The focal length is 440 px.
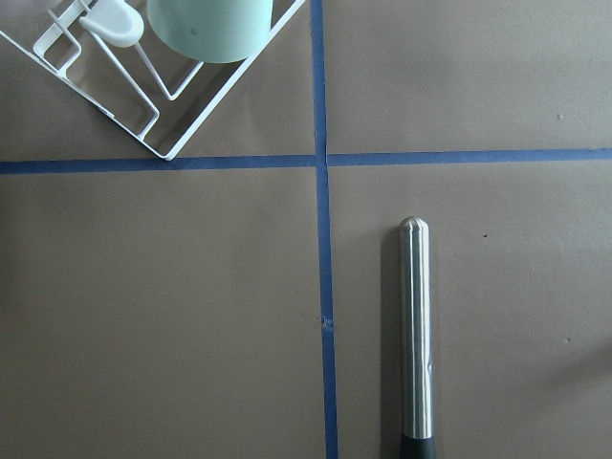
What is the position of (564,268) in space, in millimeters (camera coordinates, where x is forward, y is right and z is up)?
(377, 219, -31)

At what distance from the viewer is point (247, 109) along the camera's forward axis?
1.175 ft

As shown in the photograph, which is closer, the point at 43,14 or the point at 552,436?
the point at 43,14

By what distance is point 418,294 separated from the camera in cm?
35.1

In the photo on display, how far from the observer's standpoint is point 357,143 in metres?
0.365

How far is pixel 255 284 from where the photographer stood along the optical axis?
14.07 inches

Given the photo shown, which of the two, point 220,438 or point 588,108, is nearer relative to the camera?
point 220,438

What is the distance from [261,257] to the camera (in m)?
0.358

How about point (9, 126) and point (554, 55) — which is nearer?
point (9, 126)

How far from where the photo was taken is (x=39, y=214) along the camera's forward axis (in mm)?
345

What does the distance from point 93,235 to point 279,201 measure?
148mm

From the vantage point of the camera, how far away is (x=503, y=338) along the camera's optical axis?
0.373m

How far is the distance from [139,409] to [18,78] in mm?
276

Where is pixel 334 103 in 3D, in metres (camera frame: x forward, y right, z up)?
(0.363, 0.023, 0.105)

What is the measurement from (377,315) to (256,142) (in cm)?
17.1

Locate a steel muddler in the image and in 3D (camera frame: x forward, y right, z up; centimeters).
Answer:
(416, 335), at (35.0, 8.6, -8.1)

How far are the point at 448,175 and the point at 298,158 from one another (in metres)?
0.125

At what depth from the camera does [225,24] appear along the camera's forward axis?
0.245 meters
